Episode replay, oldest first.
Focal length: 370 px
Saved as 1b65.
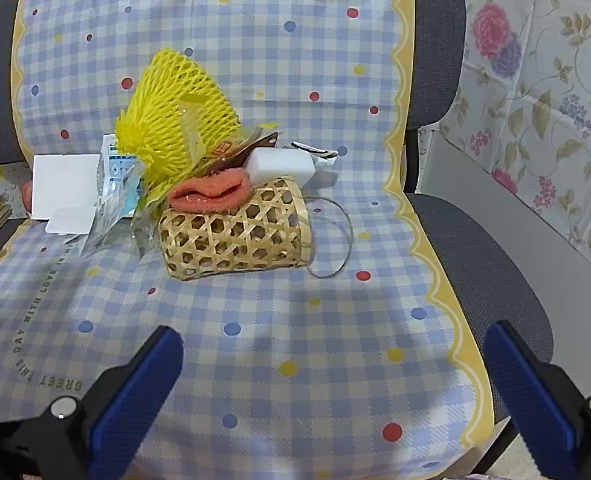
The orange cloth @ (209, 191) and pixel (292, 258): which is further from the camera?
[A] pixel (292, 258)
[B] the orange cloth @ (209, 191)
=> [A]
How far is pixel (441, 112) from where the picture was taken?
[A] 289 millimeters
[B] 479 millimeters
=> [B]
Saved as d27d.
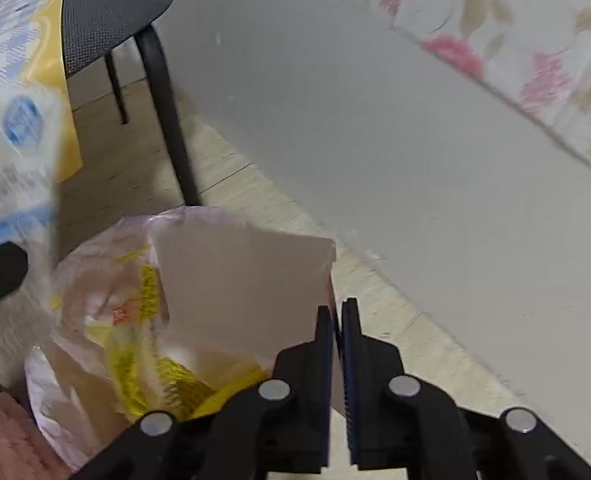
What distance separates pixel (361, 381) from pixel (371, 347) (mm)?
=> 14 millimeters
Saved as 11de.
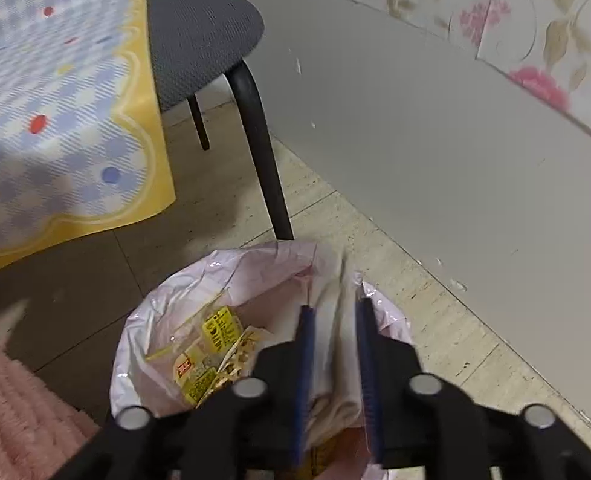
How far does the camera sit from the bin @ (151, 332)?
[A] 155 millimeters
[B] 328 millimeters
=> [B]
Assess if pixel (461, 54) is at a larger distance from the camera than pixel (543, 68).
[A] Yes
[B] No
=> [A]
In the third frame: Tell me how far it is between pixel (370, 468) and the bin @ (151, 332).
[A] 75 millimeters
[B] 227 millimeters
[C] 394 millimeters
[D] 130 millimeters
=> [B]
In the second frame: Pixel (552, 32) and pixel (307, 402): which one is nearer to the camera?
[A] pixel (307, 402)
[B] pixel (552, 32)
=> [A]
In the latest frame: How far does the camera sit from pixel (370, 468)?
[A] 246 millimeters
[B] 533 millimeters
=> [A]
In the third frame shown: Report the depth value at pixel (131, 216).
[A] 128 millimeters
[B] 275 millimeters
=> [B]
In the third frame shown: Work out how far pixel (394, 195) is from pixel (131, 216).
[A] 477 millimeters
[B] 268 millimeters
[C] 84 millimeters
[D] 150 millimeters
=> [A]
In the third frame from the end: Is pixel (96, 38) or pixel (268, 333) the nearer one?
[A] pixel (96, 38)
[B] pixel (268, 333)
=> [B]
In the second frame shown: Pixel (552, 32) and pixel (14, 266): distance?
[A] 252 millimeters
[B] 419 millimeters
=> [B]
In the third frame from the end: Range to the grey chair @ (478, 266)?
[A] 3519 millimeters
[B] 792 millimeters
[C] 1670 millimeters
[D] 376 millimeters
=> [D]
